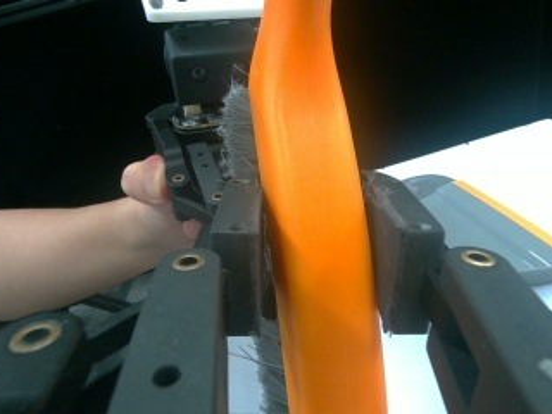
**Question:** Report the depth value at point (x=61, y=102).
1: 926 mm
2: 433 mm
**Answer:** 1

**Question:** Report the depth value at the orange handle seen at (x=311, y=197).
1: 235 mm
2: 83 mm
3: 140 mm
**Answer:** 2

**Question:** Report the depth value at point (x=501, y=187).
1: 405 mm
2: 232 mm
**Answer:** 1

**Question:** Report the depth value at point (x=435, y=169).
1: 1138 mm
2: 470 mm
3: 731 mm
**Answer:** 2

